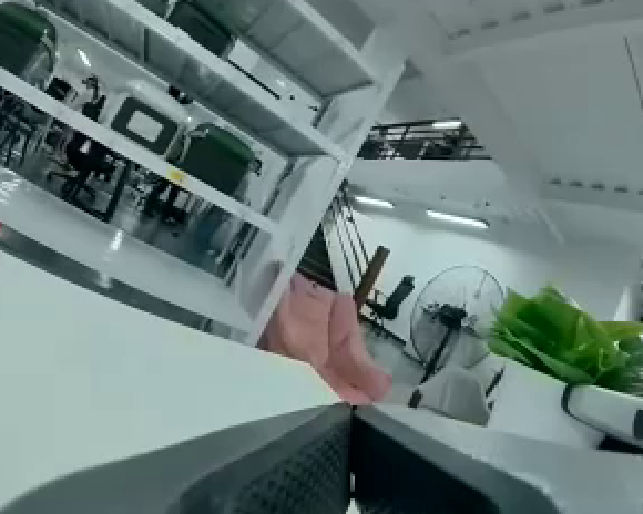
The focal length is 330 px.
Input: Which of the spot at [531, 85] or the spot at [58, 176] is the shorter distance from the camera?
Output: spot at [531, 85]
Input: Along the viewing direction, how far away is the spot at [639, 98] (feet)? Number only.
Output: 4.9
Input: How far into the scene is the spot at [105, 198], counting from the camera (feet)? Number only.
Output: 11.8
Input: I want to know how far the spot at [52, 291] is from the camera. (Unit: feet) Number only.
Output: 1.3
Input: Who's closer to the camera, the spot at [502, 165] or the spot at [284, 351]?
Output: spot at [284, 351]
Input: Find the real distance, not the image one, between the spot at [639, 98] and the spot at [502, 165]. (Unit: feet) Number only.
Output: 4.4
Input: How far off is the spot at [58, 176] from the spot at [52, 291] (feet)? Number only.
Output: 12.5
